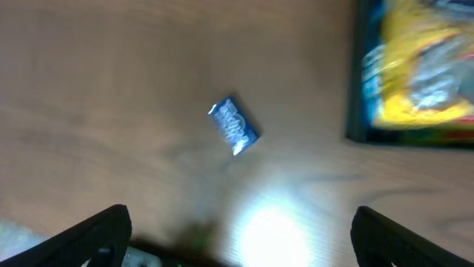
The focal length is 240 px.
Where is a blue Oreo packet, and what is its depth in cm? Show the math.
Location: (235, 129)
Opposite edges: (217, 102), (247, 147)
Size in the image = sqrt((247 - 217)**2 + (147 - 102)**2) = 54 px
Physical size ~ 7.7 cm
Depth = focal length * physical size / size in the image = 240 * 7.7 / 54 = 34.2 cm
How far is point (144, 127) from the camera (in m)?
0.405
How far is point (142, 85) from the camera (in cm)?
40.0
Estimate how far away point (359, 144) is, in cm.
32.4
